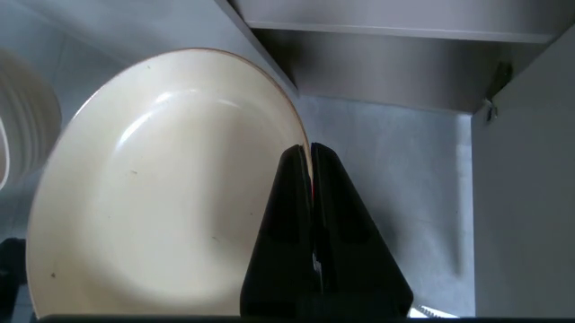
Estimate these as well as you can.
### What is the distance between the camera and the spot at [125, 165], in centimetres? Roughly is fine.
18 centimetres.

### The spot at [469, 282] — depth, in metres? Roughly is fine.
0.67 metres.

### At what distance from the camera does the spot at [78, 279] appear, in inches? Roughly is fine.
6 inches.

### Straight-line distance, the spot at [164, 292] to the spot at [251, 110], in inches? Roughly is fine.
4 inches.

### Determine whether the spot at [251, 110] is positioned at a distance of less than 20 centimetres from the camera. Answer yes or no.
Yes.

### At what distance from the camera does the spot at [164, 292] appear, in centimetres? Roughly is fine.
16 centimetres.

